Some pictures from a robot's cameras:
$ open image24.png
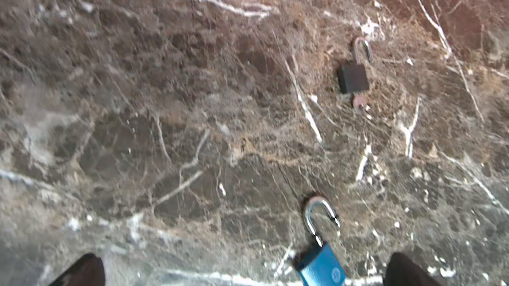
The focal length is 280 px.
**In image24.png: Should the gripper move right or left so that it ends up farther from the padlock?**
left

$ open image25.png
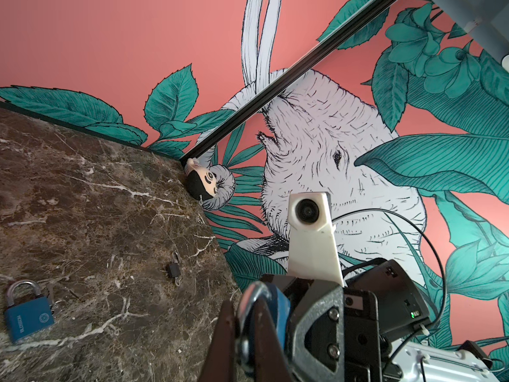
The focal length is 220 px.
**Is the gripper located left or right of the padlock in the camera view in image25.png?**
right

